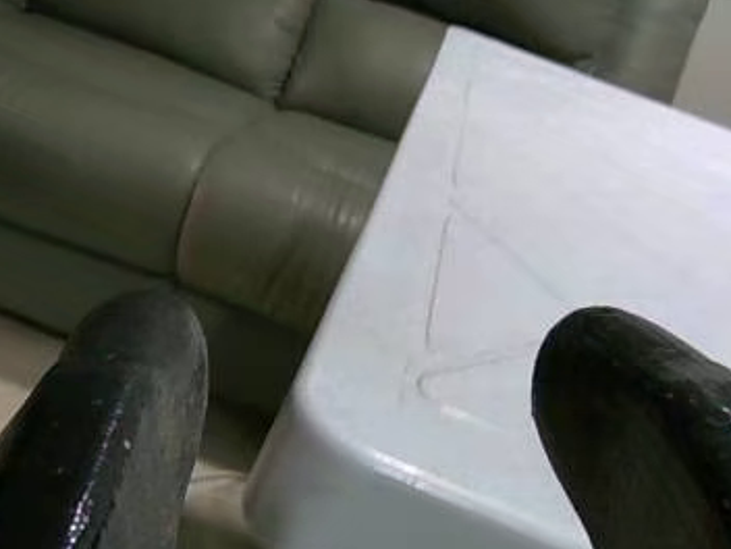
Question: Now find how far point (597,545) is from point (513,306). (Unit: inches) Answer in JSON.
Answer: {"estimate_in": 9.7}

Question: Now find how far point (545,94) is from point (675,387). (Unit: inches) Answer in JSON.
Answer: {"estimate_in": 27.1}

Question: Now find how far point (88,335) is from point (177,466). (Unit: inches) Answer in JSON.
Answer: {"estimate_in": 0.6}

